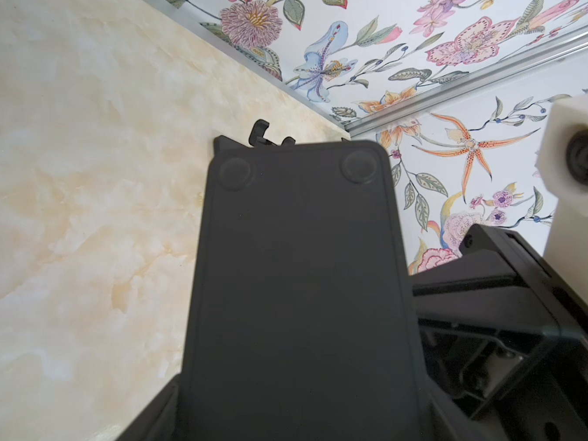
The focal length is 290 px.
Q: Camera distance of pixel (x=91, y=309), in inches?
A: about 8.1in
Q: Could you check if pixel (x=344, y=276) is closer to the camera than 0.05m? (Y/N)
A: N
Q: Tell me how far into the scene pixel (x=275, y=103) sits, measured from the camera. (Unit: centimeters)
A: about 47.6cm
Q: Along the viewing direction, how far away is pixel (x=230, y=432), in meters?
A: about 0.071m
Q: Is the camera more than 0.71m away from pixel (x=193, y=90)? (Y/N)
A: N
